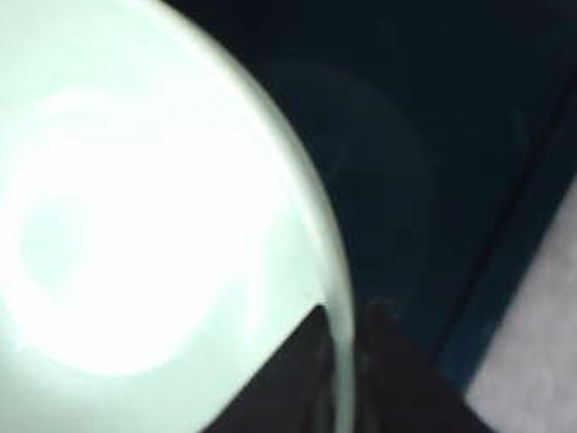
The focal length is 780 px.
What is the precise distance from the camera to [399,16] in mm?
207

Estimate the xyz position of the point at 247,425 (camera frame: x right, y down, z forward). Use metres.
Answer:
(-0.004, 0.023, 0.090)

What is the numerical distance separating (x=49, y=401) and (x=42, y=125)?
0.058 meters

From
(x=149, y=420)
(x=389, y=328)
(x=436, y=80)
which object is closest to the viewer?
(x=389, y=328)

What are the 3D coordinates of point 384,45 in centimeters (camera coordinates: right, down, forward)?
(2.6, -4.7, 20.9)

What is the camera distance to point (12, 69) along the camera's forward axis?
0.153 metres

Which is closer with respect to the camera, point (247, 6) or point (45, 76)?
point (45, 76)

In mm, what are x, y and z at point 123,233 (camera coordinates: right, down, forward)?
(-35, 3, 170)

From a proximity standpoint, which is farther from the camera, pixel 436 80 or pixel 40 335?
pixel 436 80

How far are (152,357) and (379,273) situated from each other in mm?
69

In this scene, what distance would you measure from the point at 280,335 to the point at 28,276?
61 mm

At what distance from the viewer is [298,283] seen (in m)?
0.143

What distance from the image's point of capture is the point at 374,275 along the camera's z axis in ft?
0.705

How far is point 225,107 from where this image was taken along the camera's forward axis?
140 millimetres

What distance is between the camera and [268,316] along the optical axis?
0.503 ft

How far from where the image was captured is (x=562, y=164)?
20.1 cm

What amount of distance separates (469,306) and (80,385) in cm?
9.9

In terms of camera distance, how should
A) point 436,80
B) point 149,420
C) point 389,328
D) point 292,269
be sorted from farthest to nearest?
1. point 436,80
2. point 149,420
3. point 292,269
4. point 389,328

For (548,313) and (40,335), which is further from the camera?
(548,313)

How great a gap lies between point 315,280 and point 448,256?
8.3cm

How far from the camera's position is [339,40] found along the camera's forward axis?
0.212 metres

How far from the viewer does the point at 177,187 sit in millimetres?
163

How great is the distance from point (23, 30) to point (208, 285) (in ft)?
0.204
